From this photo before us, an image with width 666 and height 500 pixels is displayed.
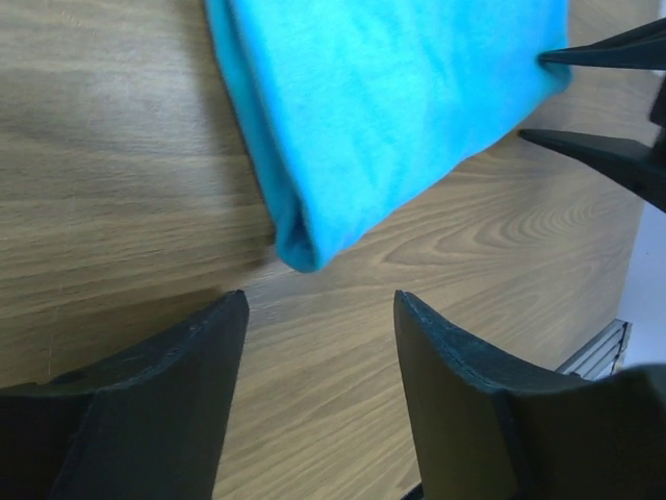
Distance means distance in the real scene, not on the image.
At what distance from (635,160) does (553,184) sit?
11.1cm

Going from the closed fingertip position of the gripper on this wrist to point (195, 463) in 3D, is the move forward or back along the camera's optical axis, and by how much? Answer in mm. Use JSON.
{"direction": "back", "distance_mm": 47}

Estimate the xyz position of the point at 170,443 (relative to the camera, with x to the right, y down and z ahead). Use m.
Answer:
(-0.036, 0.040, 0.087)

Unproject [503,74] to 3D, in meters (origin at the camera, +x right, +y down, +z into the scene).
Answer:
(0.095, -0.103, 0.229)

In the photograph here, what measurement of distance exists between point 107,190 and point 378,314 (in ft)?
0.471

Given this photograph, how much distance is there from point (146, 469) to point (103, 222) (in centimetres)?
7.3

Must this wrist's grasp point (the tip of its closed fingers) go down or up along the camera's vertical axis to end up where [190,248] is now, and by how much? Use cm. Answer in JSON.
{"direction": "up", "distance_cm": 1.9}

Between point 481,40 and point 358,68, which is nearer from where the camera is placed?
point 358,68

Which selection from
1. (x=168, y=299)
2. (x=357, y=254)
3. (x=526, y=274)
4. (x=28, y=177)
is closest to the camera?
(x=28, y=177)

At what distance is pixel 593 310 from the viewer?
1.746ft

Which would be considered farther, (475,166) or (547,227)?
(547,227)

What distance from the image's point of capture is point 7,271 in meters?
0.106

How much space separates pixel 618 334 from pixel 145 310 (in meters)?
0.778

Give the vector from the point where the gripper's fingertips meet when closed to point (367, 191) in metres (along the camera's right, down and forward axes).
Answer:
(0.018, -0.042, 0.010)

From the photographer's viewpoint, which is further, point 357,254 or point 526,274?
point 526,274

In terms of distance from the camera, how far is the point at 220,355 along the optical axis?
12.4 cm

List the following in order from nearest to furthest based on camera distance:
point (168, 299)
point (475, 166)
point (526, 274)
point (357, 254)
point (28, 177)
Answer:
point (28, 177) < point (168, 299) < point (357, 254) < point (475, 166) < point (526, 274)

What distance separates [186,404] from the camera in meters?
0.097

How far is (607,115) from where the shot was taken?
39.5cm

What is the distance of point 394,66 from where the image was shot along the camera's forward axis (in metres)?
0.165

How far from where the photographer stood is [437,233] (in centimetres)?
23.9

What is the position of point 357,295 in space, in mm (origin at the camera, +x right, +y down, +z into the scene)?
(11, 20, 204)

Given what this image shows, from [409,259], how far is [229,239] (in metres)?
0.112

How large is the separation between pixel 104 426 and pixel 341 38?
0.137 m

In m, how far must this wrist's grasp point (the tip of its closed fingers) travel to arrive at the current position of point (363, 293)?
0.060

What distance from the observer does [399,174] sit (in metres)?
0.173

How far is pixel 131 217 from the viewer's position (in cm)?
12.4
